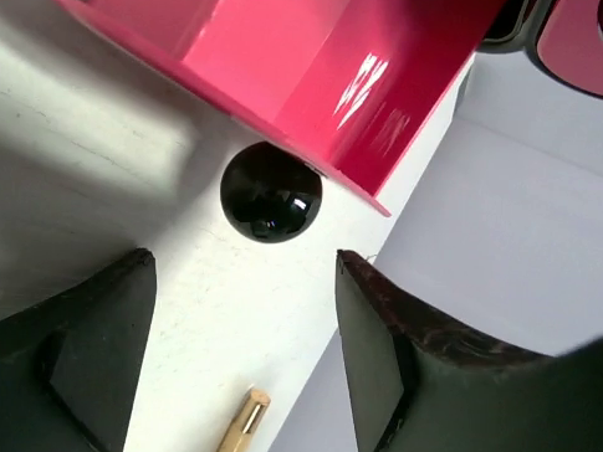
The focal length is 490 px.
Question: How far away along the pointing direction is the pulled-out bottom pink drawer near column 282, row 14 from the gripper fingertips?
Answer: 50 mm.

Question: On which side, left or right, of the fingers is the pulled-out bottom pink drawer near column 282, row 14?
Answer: Right.

